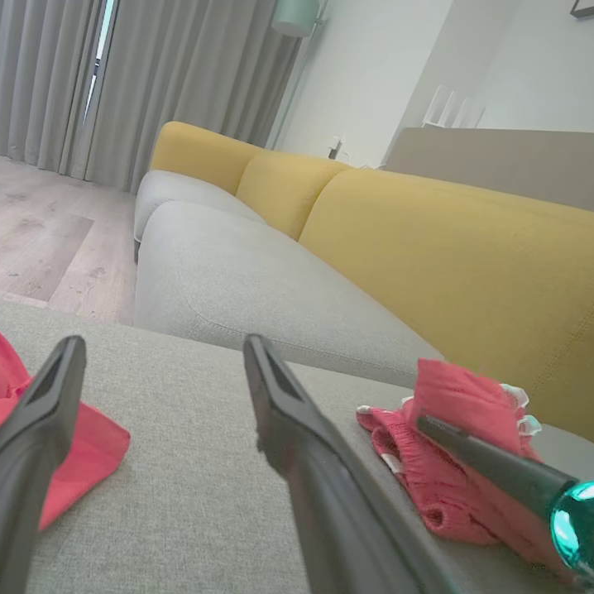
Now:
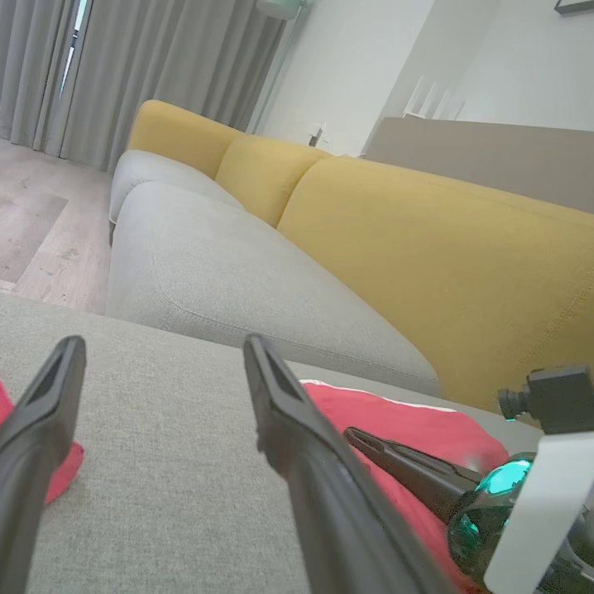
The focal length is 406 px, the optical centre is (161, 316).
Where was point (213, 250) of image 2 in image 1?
[236, 264]
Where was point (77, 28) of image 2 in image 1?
[99, 57]
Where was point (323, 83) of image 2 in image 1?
[340, 97]
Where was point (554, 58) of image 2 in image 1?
[573, 62]
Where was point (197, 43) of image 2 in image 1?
[214, 64]
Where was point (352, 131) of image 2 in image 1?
[371, 142]
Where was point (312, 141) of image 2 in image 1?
[332, 153]
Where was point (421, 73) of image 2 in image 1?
[438, 83]
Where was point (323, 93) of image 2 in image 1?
[341, 107]
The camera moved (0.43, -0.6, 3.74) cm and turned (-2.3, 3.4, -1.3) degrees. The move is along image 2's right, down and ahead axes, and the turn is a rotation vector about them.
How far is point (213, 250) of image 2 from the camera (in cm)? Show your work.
Match in image 1: (236, 264)
Lens distortion: small
Without the rotation = (236, 264) rotated by (2.3, -3.4, 1.3) degrees = (213, 249)
Parallax in y = 249 - 250 = -1 px, too small to triangulate
Depth by eye ~ 79.9 cm
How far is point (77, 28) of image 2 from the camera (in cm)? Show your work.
Match in image 1: (99, 57)
Lens distortion: too large to triangulate
Depth by eye ~ 298.4 cm
